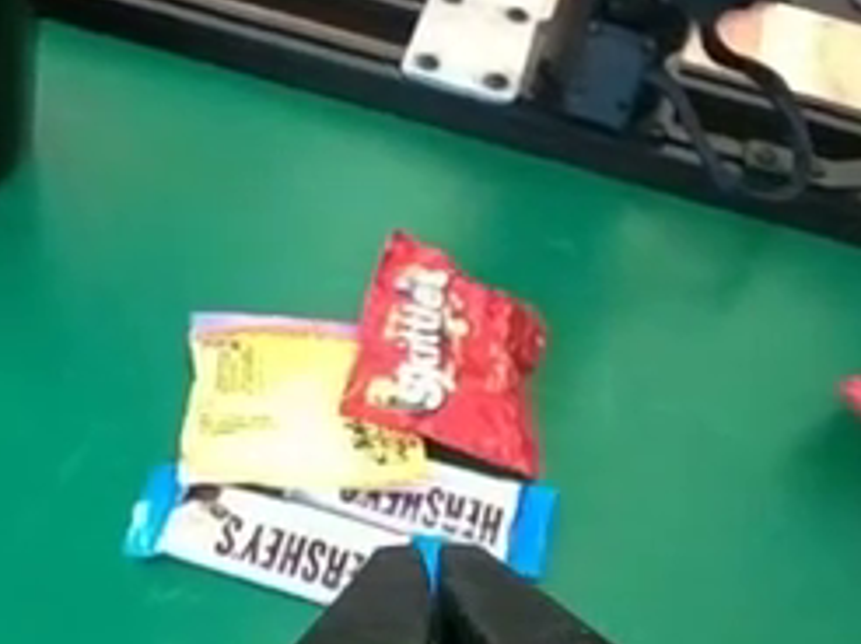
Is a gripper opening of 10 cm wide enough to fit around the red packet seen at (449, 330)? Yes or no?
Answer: Yes.
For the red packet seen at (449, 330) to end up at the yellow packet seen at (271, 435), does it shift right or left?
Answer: left
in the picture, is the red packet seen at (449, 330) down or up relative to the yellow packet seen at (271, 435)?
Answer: up
